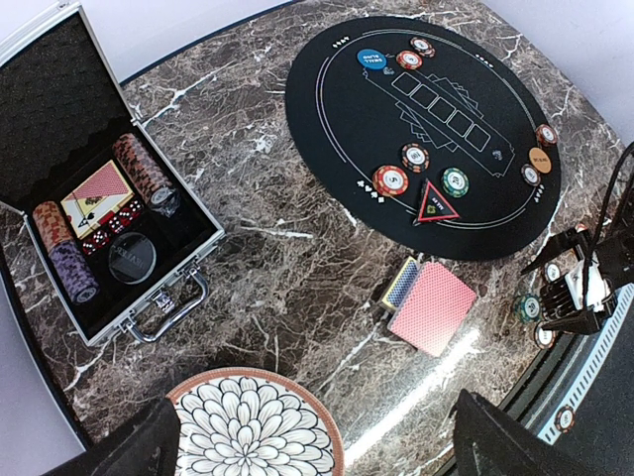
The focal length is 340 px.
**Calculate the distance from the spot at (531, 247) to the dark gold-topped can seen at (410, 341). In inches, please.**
I don't see a dark gold-topped can.

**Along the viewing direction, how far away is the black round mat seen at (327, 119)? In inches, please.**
18 inches.

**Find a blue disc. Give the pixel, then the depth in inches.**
(369, 58), 20 inches

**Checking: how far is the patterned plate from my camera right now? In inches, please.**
12 inches.

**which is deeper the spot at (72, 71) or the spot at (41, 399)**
The spot at (41, 399).

